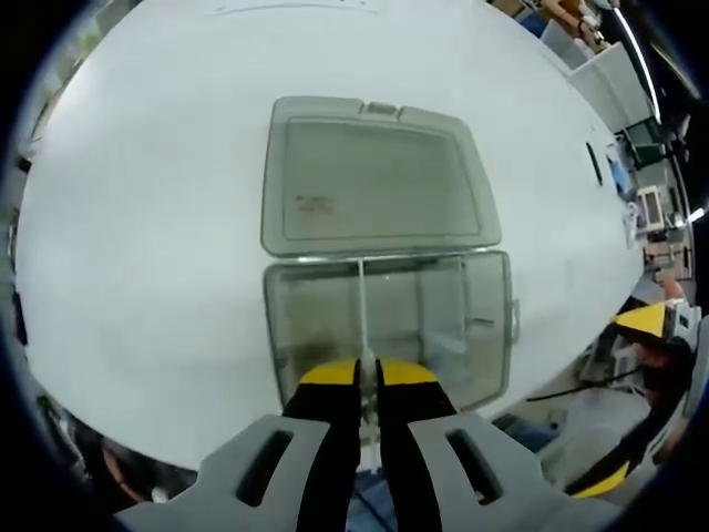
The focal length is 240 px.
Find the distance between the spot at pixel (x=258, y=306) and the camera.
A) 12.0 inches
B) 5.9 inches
B)
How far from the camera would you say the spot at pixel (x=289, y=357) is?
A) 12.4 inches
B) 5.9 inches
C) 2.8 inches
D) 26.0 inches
B)
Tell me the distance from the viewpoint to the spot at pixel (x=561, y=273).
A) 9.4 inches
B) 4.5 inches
A)
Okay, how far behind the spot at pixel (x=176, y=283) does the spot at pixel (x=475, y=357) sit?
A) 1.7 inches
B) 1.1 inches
A)
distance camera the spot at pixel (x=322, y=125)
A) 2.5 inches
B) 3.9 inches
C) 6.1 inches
C)
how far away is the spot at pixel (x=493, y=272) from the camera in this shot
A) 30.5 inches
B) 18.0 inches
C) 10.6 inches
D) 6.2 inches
D)
